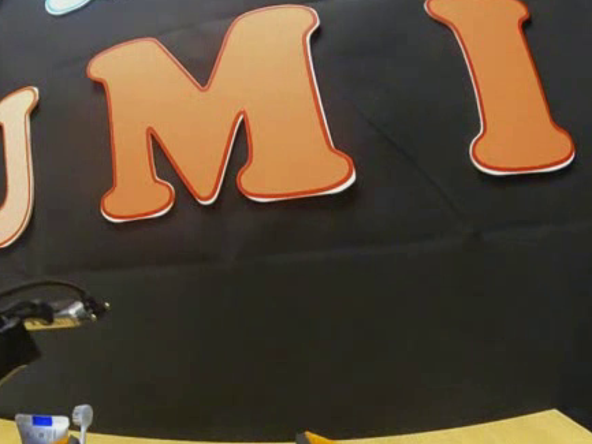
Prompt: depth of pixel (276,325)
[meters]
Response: 0.540 meters

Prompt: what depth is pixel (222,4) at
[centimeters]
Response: 56.3 centimeters

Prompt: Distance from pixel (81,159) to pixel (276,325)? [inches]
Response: 15.6 inches

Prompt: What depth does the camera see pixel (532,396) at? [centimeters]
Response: 48.3 centimeters

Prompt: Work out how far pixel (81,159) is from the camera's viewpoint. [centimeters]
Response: 59.7 centimeters

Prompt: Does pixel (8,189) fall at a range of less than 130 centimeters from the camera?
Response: Yes

